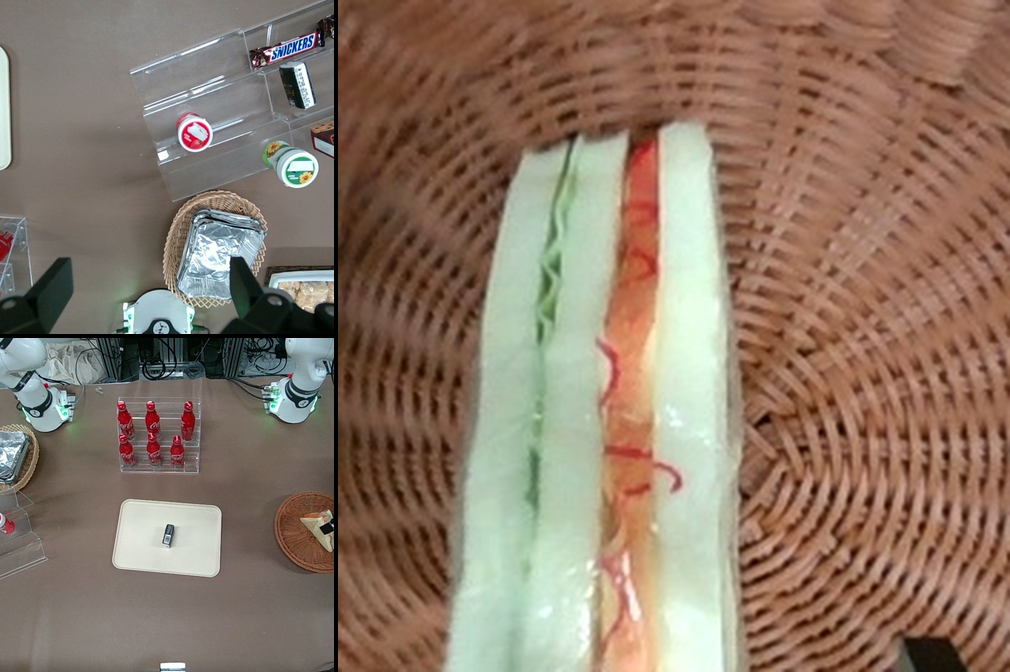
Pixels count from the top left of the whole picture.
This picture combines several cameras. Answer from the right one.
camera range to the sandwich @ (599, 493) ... 21.2 centimetres
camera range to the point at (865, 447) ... 28.8 centimetres
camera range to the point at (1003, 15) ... 23.0 centimetres
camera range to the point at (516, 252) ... 24.4 centimetres
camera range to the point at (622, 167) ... 25.1 centimetres
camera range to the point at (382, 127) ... 27.3 centimetres
